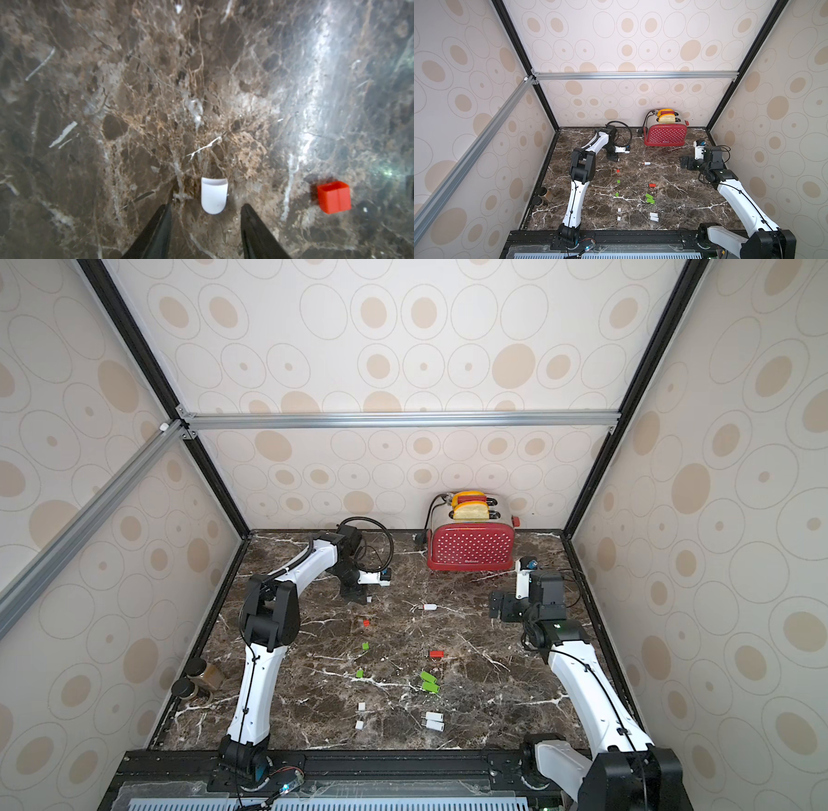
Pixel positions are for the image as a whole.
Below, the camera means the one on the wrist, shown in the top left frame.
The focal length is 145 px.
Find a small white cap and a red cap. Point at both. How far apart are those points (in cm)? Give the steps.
Small white cap: at (214, 194), depth ≈ 9.6 cm
Red cap: at (333, 196), depth ≈ 9.5 cm
Difference in the image plane ≈ 7.8 cm
Depth difference = 9.6 − 9.5 = 0.1 cm
Total distance = √(difference in the image plane² + depth difference²) = √(7.8² + 0.1²) = 7.8 cm
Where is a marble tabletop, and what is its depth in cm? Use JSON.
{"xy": [157, 89], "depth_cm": 9.2}
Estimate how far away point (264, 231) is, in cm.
7.0
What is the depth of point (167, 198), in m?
0.104
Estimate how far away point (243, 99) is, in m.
0.092
